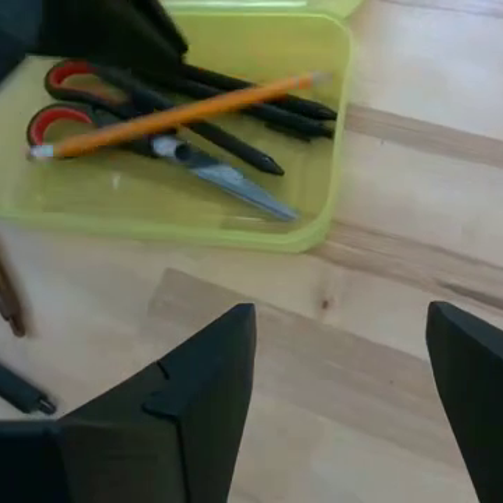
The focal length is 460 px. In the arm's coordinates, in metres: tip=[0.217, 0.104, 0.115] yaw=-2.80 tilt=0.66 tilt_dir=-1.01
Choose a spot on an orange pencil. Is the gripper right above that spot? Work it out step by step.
Orange pencil: pixel (119, 133)
Going straight down, the gripper lands at: (372, 359)
Offset right in the picture ≈ -0.145 m
Offset up in the picture ≈ 0.130 m
Picture right, in the arm's axes = (cos(yaw), sin(yaw)) = (cos(-2.80), sin(-2.80)) = (-0.942, -0.335)
Picture up, in the arm's axes = (-sin(yaw), cos(yaw)) = (0.335, -0.942)
Move = offset right * picture right + offset up * picture up = -0.145 * (-0.942, -0.335) + 0.130 * (0.335, -0.942) = (0.180, -0.074) m
Target = tip + move = (0.217, 0.104) + (0.180, -0.074) = (0.397, 0.030) m
Distance to move = sqrt(0.180^2 + (-0.074)^2) = 0.195 m
Lined up (within 0.02 m)? 0.195 >= 0.02, so no
